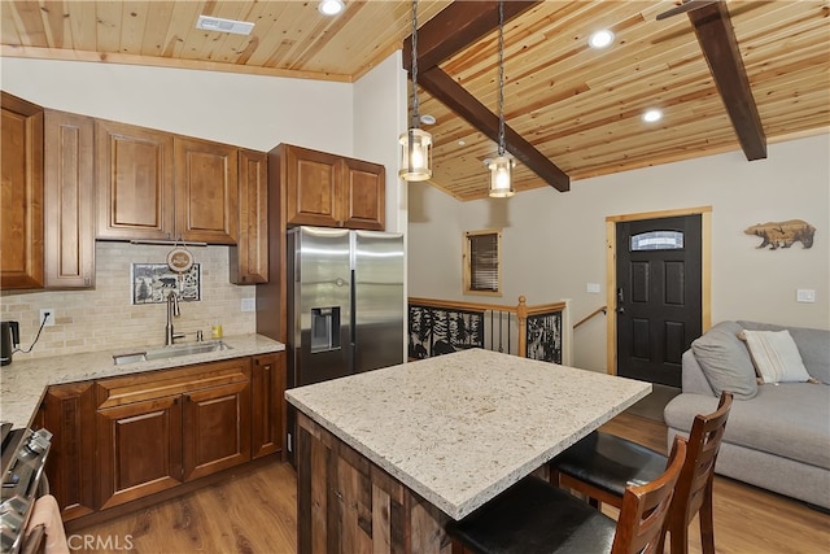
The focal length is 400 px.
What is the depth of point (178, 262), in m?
2.748
